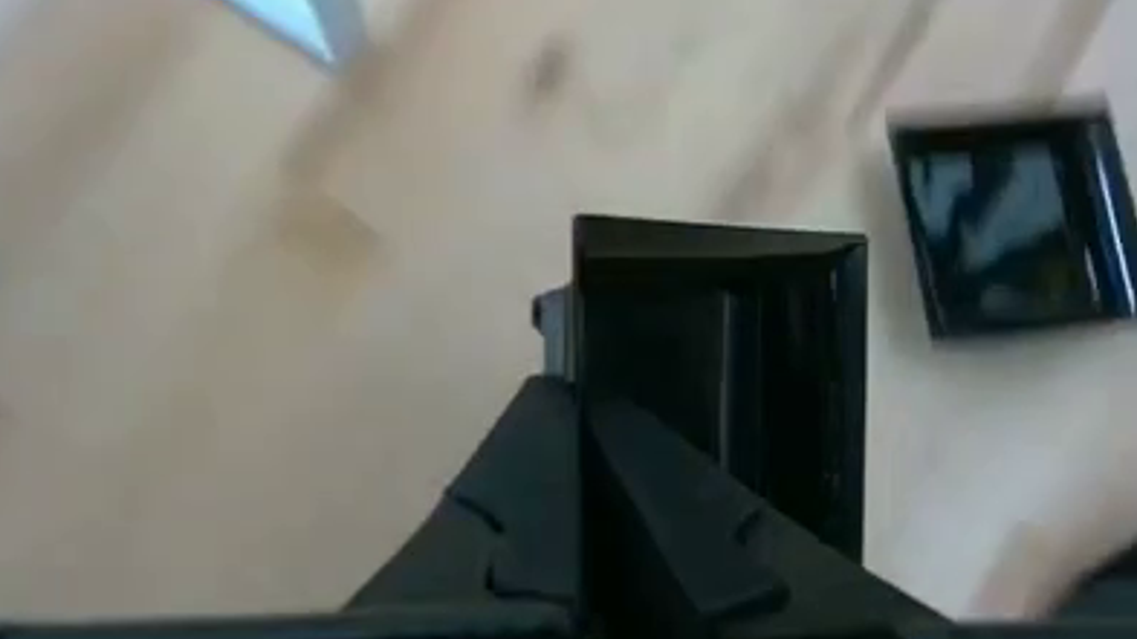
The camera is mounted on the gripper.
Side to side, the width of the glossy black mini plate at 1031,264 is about six centimetres.
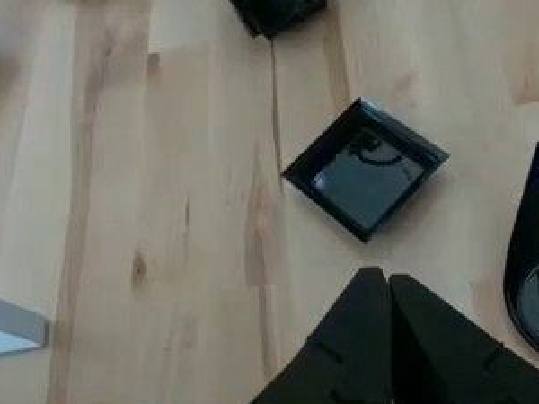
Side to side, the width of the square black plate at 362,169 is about six centimetres.
